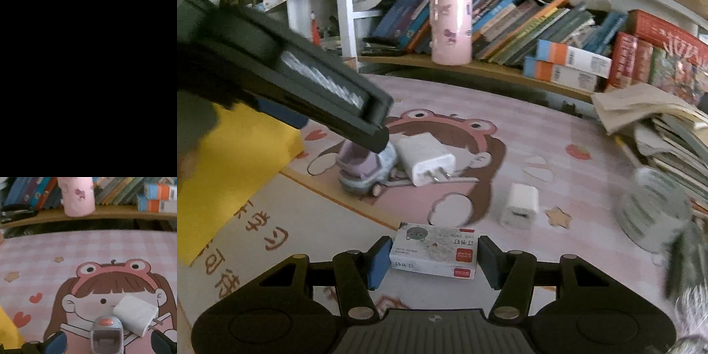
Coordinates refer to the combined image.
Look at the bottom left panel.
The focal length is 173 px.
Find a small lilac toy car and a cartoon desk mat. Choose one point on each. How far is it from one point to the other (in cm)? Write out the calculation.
Small lilac toy car: at (106, 340), depth ≈ 18.6 cm
Cartoon desk mat: at (109, 252), depth ≈ 36.9 cm
Difference across the image ≈ 13.8 cm
Depth difference = 36.9 - 18.6 = 18.3 cm
Total distance = sqrt(difference across the image^2 + depth difference^2) = sqrt(13.8^2 + 18.3^2) = 22.9 cm
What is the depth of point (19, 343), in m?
0.210
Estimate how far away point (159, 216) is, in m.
0.434
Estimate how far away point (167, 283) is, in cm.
29.7
